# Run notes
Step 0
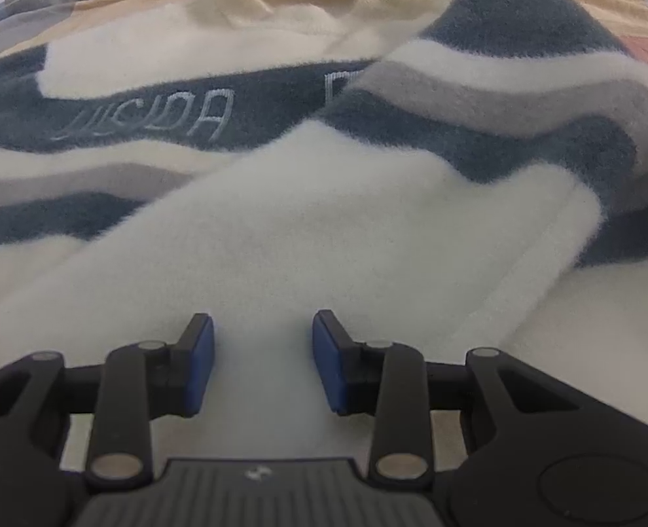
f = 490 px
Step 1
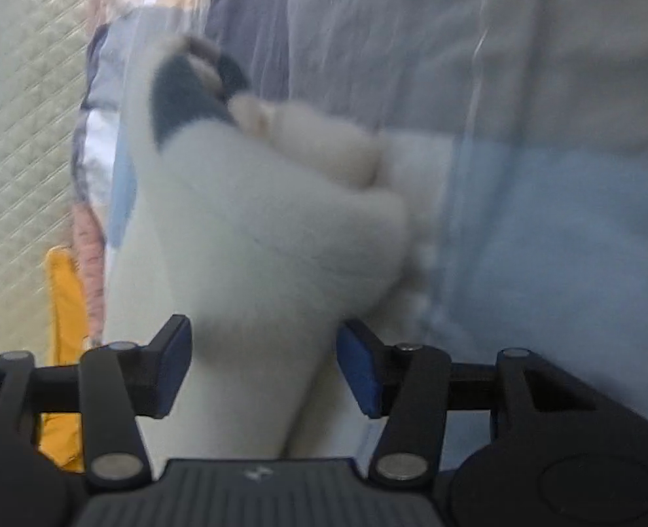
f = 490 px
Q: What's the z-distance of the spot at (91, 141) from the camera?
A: 0.703 m
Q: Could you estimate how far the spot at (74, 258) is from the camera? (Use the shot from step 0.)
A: 0.177 m
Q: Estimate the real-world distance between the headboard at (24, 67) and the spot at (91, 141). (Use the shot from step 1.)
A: 0.402 m
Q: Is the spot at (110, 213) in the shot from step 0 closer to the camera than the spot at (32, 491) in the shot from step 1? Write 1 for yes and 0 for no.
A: 0
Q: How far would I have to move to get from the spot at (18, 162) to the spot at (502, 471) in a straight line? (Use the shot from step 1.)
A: 1.146 m
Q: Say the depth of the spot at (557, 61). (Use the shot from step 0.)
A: 0.224 m
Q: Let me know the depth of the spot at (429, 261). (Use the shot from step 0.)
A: 0.167 m
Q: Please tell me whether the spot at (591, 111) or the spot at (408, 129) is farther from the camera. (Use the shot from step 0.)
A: the spot at (408, 129)
